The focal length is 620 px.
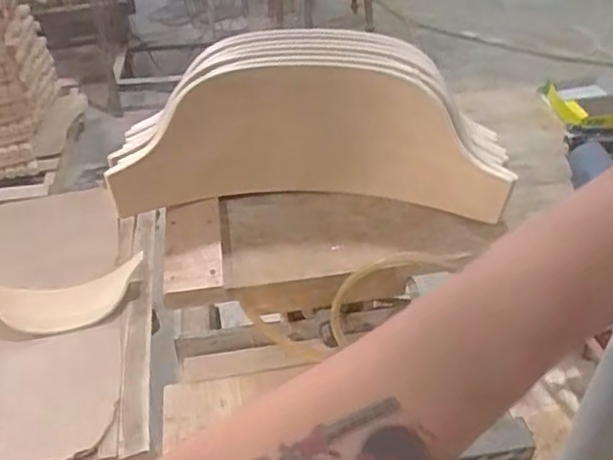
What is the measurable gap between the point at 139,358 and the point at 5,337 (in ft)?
1.35

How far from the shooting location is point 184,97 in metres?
0.75

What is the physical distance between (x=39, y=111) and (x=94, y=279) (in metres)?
1.00

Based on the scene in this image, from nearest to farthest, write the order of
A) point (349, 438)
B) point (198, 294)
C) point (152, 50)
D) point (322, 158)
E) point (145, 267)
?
1. point (349, 438)
2. point (198, 294)
3. point (322, 158)
4. point (145, 267)
5. point (152, 50)

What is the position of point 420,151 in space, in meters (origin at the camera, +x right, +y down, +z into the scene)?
(0.159, -0.110, 0.874)

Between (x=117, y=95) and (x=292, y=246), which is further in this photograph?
(x=117, y=95)

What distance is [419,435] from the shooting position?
21.5 cm

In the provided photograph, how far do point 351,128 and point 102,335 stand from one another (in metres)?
1.21

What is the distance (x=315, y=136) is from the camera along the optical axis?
0.84m

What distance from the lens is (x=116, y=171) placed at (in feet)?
2.46

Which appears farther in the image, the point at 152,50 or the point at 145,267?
the point at 152,50

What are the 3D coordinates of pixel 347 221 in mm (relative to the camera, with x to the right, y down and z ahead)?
(52, -10, 791)

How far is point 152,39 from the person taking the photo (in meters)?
2.69

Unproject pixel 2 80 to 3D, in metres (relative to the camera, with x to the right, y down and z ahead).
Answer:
(-1.132, -0.558, 2.317)

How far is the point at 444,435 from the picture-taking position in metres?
0.21

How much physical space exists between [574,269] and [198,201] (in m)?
0.69

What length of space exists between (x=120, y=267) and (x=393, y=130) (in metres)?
1.29

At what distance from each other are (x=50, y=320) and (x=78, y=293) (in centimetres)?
11.7

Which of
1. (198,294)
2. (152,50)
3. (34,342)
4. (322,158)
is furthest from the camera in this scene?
(152,50)

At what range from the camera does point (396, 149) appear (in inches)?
34.20

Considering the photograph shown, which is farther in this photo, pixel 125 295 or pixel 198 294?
pixel 125 295

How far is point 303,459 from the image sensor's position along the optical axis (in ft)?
0.73

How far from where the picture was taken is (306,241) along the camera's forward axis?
779 millimetres
